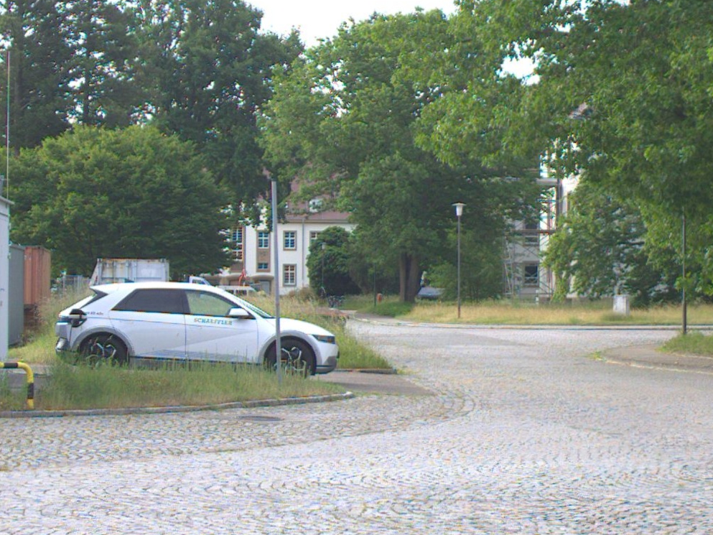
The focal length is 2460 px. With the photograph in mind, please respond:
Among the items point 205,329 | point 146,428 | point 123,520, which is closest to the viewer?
point 123,520

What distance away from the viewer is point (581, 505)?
18.5 meters

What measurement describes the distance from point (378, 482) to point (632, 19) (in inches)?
1276

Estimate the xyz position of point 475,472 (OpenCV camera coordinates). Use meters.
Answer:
(1.02, 1.73, 20.97)

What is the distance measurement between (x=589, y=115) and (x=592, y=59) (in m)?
4.15

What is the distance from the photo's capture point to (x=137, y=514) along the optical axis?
17068 millimetres

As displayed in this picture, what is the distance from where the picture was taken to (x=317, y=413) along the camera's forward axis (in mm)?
31967

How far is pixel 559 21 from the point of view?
53.5 meters

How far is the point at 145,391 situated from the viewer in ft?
105

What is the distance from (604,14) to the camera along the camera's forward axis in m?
59.6

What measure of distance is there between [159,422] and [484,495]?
11.3 metres

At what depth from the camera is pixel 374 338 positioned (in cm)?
4788

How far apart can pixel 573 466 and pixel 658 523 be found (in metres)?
4.32

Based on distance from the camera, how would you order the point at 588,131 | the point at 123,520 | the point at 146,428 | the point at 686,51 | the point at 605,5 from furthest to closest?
the point at 588,131 → the point at 605,5 → the point at 686,51 → the point at 146,428 → the point at 123,520

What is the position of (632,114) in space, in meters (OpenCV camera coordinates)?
(6.16, -3.38, 54.95)

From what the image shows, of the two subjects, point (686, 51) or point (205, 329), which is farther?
point (686, 51)

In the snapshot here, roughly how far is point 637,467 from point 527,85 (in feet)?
119

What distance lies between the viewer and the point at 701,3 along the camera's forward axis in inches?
1917

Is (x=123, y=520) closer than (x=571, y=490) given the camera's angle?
Yes

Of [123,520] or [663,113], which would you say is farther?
[663,113]

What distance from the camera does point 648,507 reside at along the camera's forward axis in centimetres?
1847

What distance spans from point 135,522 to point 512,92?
136ft

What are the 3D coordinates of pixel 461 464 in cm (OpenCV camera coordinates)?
(93, 175, 2195)
